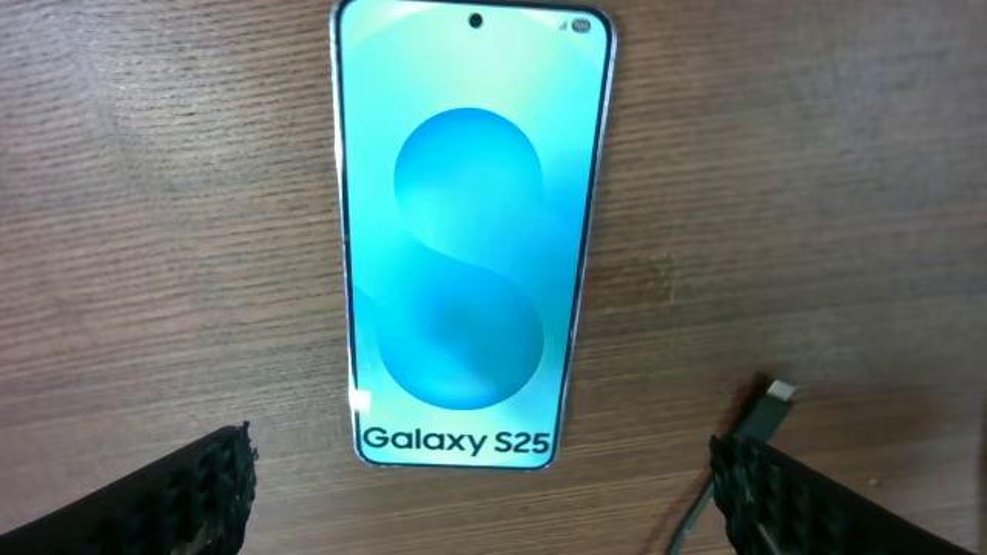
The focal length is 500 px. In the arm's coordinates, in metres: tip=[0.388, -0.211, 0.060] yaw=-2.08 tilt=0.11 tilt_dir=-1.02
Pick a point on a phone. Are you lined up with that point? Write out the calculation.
Phone: pixel (471, 82)
Where the gripper would land: (481, 315)
Gap right in the image ≈ -0.003 m
Gap up in the image ≈ 0.067 m
Image right, in the arm's axes = (cos(yaw), sin(yaw)) = (cos(-2.08), sin(-2.08)) = (-0.487, -0.873)
Image up, in the arm's axes = (-sin(yaw), cos(yaw)) = (0.873, -0.487)
Move = gap right · image right + gap up · image up = -0.003 · (-0.487, -0.873) + 0.067 · (0.873, -0.487) = (0.060, -0.030) m
Target = tip + move = (0.388, -0.211) + (0.060, -0.030) = (0.448, -0.241) m
Length of the move = √(0.060² + (-0.030)²) = 0.067 m
Lined up (within 0.02 m)? 0.067 ≥ 0.02, so no
